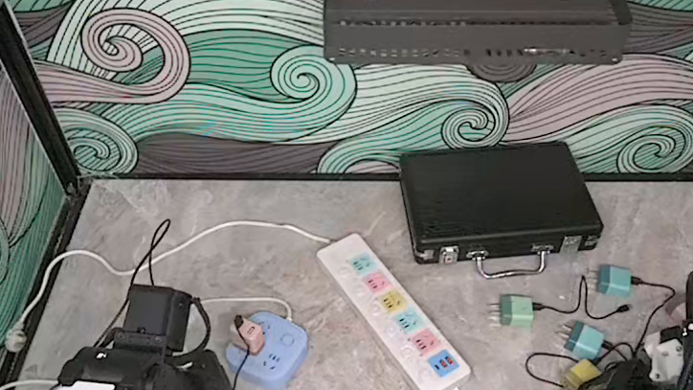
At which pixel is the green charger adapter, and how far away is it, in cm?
(516, 311), 103.4 cm
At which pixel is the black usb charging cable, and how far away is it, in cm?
(583, 306), 105.6 cm
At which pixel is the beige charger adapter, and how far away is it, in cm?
(249, 335), 94.2 cm
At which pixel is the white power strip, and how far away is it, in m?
(436, 367), 0.962 m
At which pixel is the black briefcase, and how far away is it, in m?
(507, 225), 1.079 m
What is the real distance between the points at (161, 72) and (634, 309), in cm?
83.2
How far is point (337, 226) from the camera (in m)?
1.173
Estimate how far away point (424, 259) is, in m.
1.092
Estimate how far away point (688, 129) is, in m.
1.219
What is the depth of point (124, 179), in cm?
126.2
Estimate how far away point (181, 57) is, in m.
1.102
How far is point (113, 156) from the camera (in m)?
1.251
